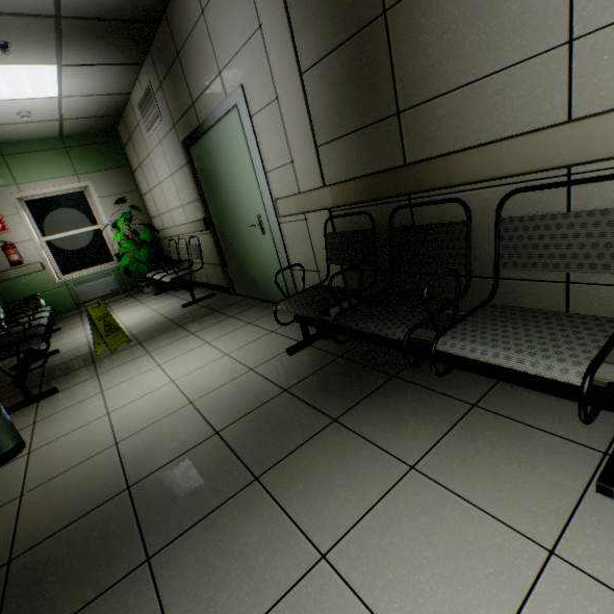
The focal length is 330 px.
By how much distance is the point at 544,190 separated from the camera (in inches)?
60.0

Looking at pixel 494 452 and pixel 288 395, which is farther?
pixel 288 395

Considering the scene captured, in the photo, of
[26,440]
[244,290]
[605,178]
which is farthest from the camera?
[244,290]

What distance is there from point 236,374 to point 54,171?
21.5 ft

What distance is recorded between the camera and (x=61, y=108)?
5.19m

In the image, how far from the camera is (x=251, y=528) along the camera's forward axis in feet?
4.35

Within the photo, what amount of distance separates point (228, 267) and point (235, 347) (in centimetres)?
200

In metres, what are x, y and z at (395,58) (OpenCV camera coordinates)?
(0.48, -1.35, 1.82)

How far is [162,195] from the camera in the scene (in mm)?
6053

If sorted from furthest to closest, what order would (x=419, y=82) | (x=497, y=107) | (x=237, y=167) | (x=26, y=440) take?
(x=237, y=167) > (x=26, y=440) > (x=419, y=82) > (x=497, y=107)

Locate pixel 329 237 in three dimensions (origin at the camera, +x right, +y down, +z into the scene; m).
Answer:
(0.18, -0.55, 2.65)

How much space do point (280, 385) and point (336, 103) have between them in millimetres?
1948

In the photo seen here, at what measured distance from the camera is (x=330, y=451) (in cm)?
161

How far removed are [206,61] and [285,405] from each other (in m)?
3.38

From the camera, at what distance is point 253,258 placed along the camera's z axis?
4.07 m

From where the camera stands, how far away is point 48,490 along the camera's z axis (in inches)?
72.1

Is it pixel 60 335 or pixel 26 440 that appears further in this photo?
pixel 60 335

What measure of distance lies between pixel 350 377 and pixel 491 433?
2.89 feet

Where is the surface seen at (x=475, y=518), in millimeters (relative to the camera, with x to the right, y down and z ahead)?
(580, 733, 1157)

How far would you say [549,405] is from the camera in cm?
155

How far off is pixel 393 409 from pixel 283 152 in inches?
89.8

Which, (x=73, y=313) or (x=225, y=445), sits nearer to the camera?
(x=225, y=445)

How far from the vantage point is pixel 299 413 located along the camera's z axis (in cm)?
194
